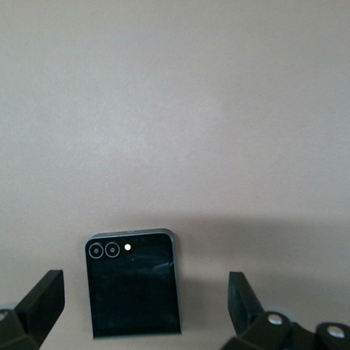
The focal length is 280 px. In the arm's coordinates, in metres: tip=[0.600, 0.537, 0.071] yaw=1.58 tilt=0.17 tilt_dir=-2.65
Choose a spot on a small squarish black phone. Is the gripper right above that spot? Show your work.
Small squarish black phone: at (133, 286)
Where the gripper would land: (159, 253)
Gap right in the image: about -0.021 m
Gap up in the image: about -0.026 m
Image right, in the arm's axes = (cos(yaw), sin(yaw)) = (cos(1.58), sin(1.58)) = (-0.009, 1.000)
Image up, in the arm's axes = (-sin(yaw), cos(yaw)) = (-1.000, -0.009)
Move = gap right * image right + gap up * image up = -0.021 * (-0.009, 1.000) + (-0.026) * (-1.000, -0.009) = (0.026, -0.021) m
New position = tip + move = (0.600, 0.537) + (0.026, -0.021) = (0.626, 0.516) m
Distance to move = sqrt(0.026^2 + (-0.021)^2) = 0.033 m
Lined up (within 0.02 m)? 0.033 >= 0.02, so no
